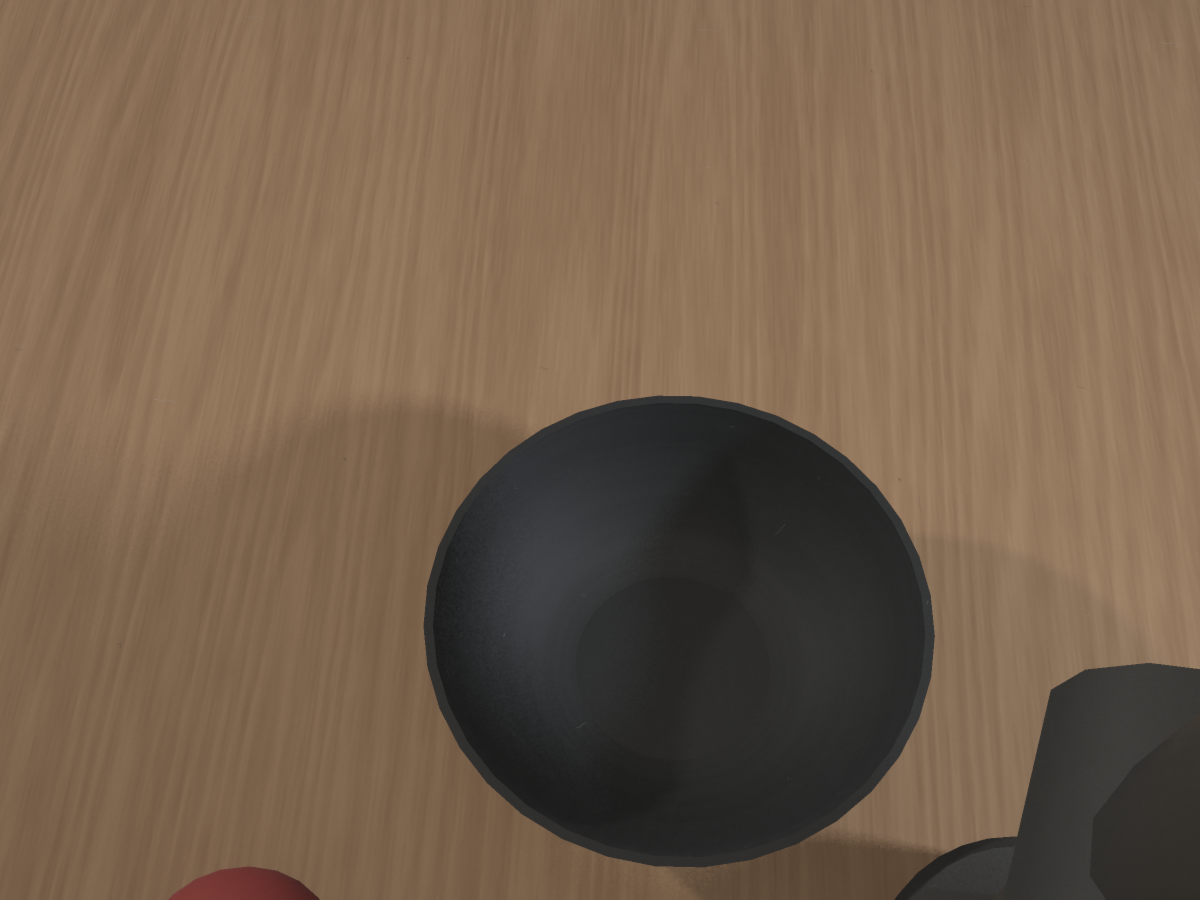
How much distance separates the camera from the bowl located at (679, 631)? In cm, please. Answer: 50.0 cm
Would point (689, 457) be farther from the viewpoint than point (1054, 810)? Answer yes or no. Answer: yes
Tell me the distance between point (379, 303) and the bowl located at (679, 631). In cm, please. Answer: 18.6 cm
Say which is nearer to the lens: point (295, 748) or point (433, 363). Answer: point (295, 748)
Depth of point (673, 594) from the viewer? In cm, please. Answer: 50.7 cm
Estimate the true distance between point (295, 748) and point (814, 583). In cm, please. Answer: 18.6 cm
For this image, determine the depth of point (814, 583). In cm, please. Answer: 49.6 cm
Point (379, 303) is how far from the camera? In cm, please. Answer: 57.6 cm
